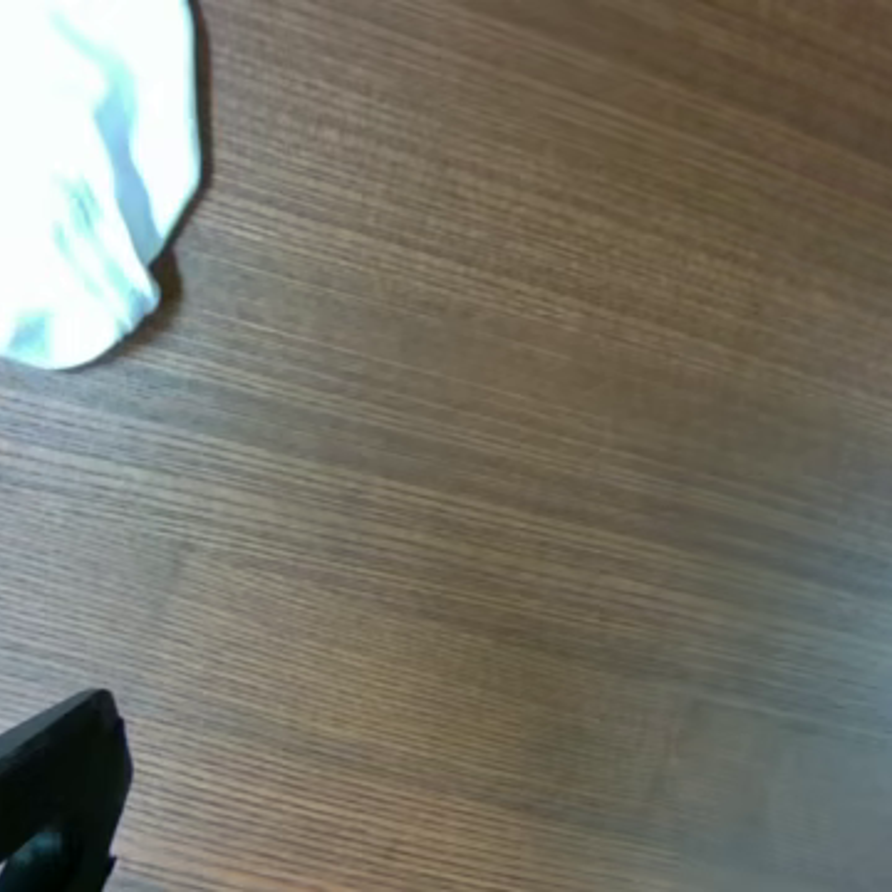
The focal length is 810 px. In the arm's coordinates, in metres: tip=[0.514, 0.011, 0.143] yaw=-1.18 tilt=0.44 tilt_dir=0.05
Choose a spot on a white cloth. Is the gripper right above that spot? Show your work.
White cloth: at (16, 157)
Where the gripper would land: (440, 537)
Gap right in the picture ~ -0.113 m
Gap up in the picture ~ 0.104 m
Picture right, in the arm's axes = (cos(yaw), sin(yaw)) = (cos(-1.18), sin(-1.18)) = (0.381, -0.925)
Picture up, in the arm's axes = (-sin(yaw), cos(yaw)) = (0.925, 0.381)
Move = gap right * picture right + gap up * picture up = -0.113 * (0.381, -0.925) + 0.104 * (0.925, 0.381) = (0.053, 0.144) m
New position = tip + move = (0.514, 0.011) + (0.053, 0.144) = (0.567, 0.155) m
Length of the move = sqrt(0.053**2 + 0.144**2) = 0.153 m
Lined up (within 0.02 m)? 0.153 >= 0.02, so no
